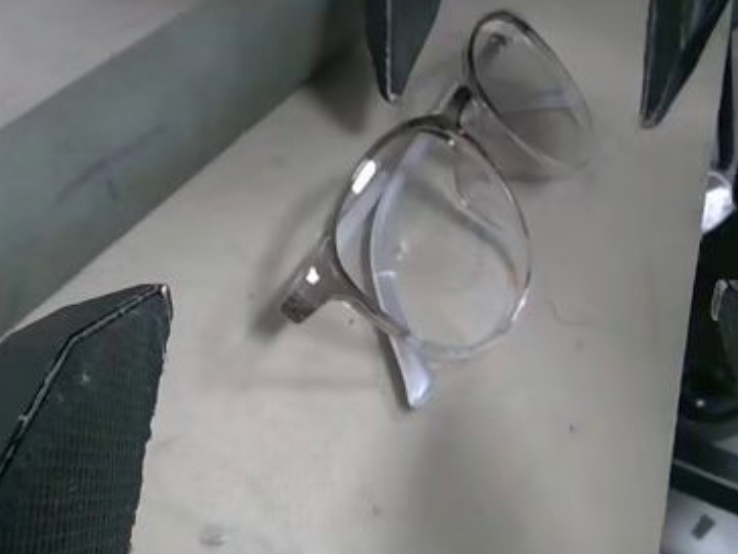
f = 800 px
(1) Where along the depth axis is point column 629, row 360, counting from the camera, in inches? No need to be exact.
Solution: 6 inches
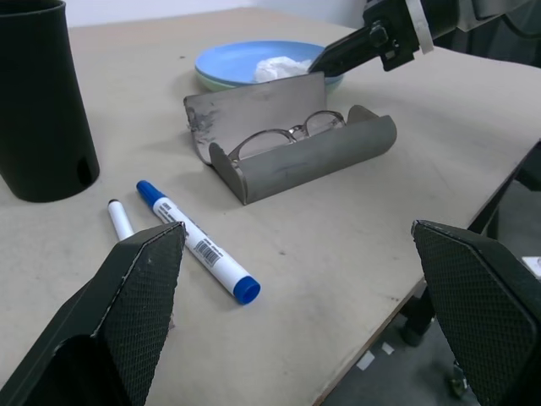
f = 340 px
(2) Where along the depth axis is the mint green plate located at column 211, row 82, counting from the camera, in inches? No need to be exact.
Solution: 15 inches
